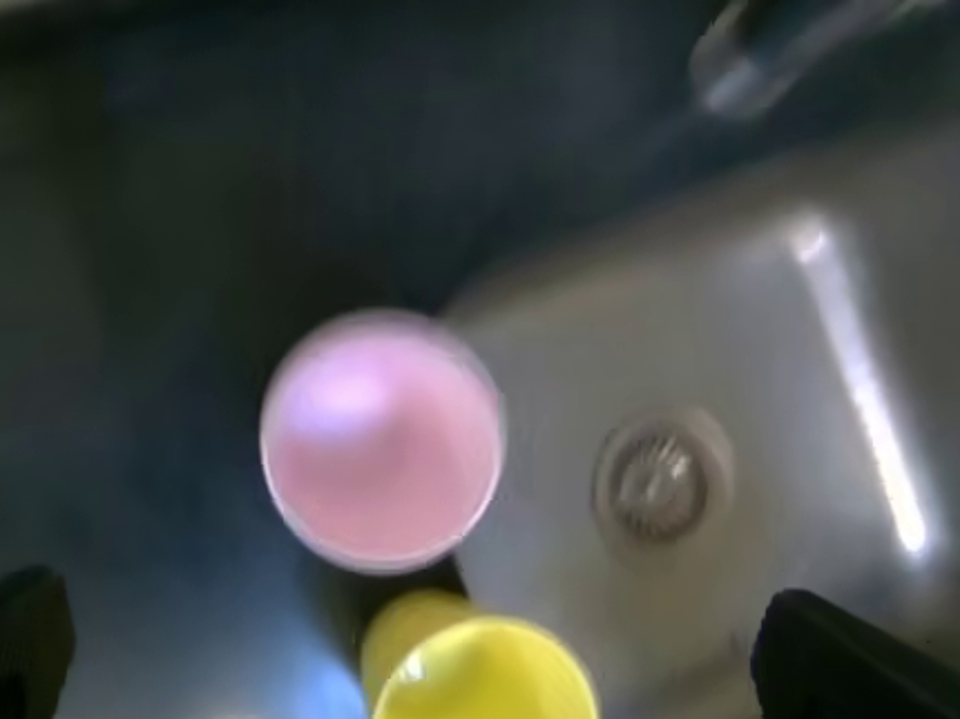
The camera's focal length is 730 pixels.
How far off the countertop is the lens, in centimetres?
30.1 centimetres.
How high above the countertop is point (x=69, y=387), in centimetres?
0.0 centimetres.
